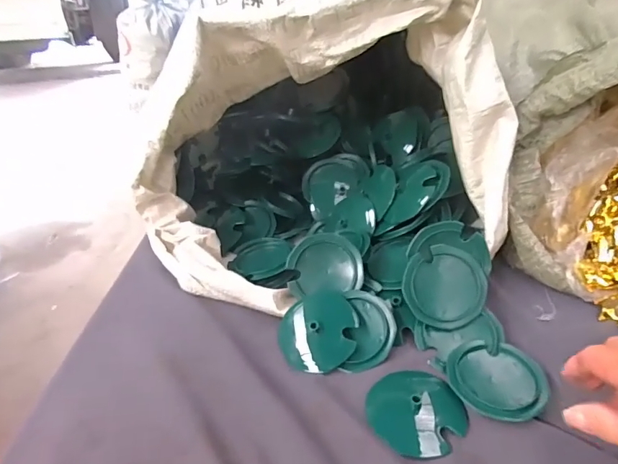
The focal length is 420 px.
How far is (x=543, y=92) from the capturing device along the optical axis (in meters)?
0.447

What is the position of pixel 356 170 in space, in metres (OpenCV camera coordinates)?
(0.064, -0.082, 0.564)

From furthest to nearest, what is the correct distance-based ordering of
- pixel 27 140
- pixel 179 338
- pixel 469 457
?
pixel 27 140 → pixel 179 338 → pixel 469 457

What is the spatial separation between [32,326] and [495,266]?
1.198 metres

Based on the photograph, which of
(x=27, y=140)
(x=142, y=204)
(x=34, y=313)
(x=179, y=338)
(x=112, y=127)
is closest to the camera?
(x=179, y=338)

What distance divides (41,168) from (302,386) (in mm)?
1964

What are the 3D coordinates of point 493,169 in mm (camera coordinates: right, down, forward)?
(189, -64, 435)

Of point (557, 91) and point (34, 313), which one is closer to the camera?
point (557, 91)

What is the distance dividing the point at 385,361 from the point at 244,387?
0.417 feet

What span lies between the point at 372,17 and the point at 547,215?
0.897 ft

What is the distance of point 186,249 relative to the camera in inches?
18.13

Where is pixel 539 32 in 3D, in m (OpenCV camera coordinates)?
(0.291, -0.252, 0.537)

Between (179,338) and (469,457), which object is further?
(179,338)

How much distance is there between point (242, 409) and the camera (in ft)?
1.142

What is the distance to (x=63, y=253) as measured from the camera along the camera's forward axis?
144.8 centimetres

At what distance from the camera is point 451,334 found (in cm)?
38.9

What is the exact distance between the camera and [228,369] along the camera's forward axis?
15.01 inches

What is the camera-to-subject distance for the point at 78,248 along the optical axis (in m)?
1.464

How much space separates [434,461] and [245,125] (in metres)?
0.450

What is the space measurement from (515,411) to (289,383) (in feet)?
0.594

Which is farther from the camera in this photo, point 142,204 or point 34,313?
point 34,313

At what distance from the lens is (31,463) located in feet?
1.042

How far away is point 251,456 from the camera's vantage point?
31.6 cm
